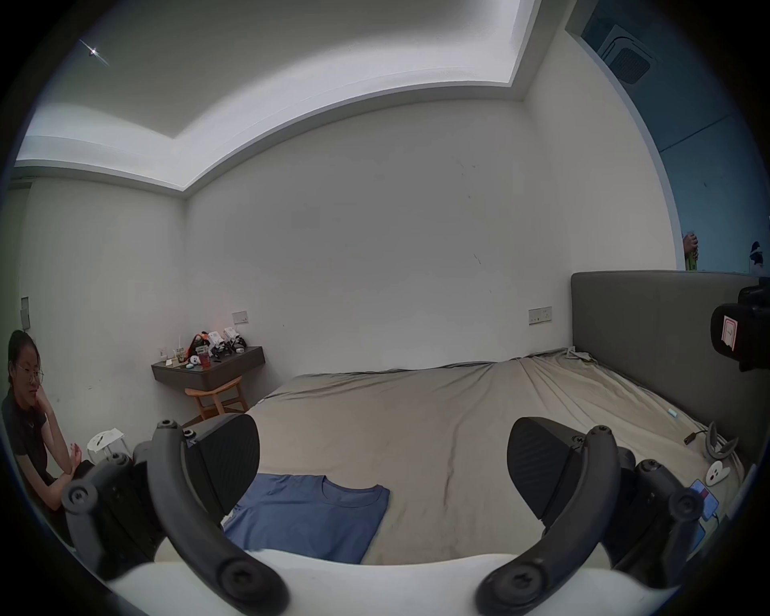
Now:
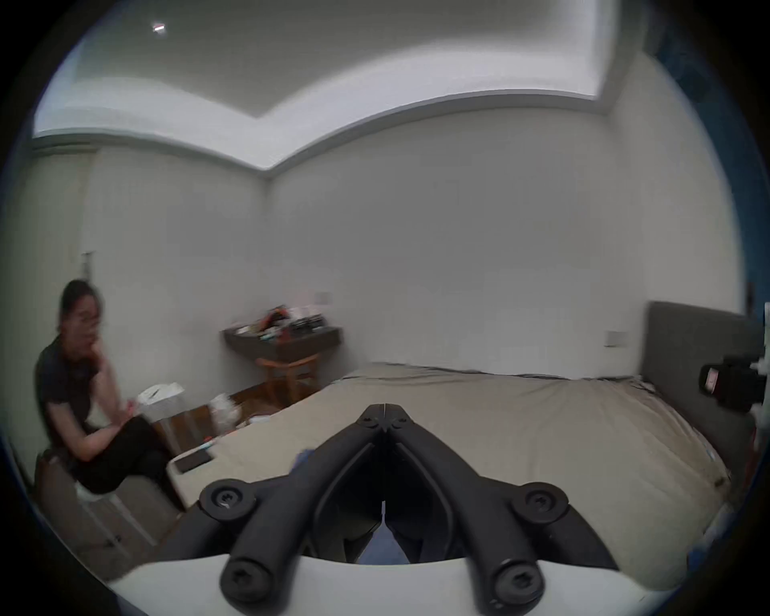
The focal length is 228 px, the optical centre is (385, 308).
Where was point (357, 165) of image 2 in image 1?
[263, 178]
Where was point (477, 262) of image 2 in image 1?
[383, 262]
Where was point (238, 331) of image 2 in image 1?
[166, 363]
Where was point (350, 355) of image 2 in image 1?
[274, 372]
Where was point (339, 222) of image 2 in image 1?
[248, 238]
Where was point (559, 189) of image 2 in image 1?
[463, 179]
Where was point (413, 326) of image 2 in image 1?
[329, 334]
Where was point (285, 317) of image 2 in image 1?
[207, 342]
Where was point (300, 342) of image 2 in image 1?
[222, 366]
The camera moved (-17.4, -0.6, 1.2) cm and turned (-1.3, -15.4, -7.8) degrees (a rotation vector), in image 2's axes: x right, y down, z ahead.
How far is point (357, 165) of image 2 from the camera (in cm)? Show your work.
In image 1: (263, 178)
Lens distortion: too large to triangulate
Depth by eye: about 162.6 cm
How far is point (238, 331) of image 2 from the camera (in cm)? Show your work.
In image 1: (166, 363)
Lens distortion: too large to triangulate
Depth by eye: about 170.5 cm
